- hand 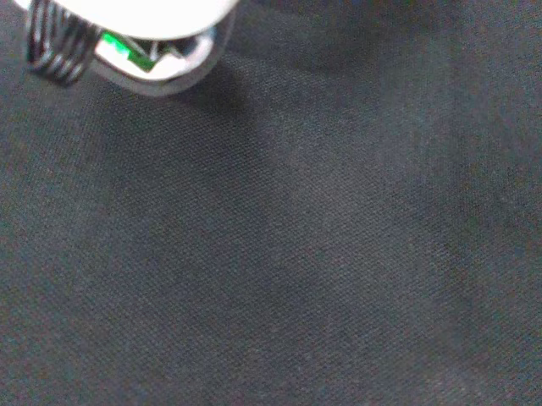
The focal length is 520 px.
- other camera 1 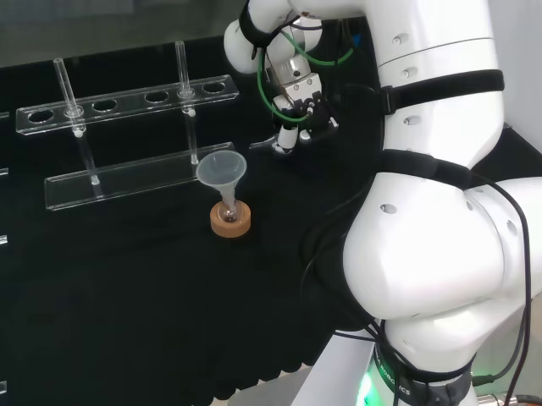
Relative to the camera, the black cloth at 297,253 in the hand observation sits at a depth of 11.6 cm.
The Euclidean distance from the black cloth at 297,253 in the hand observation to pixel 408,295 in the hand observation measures 2.7 cm.
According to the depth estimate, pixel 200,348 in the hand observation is 10.5 cm from the camera.
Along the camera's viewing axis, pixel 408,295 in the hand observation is 11.7 cm out.
